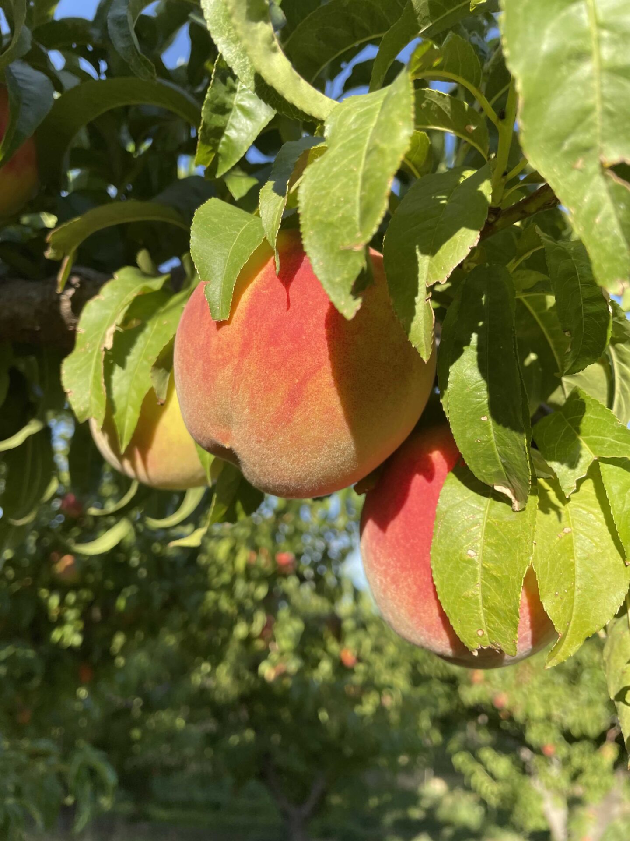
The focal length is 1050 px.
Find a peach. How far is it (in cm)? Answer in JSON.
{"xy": [298, 378], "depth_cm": 31.5}
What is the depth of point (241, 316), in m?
0.322
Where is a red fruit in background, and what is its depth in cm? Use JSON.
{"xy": [411, 555], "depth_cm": 35.0}
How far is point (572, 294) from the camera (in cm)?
29.1
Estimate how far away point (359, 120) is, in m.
0.249
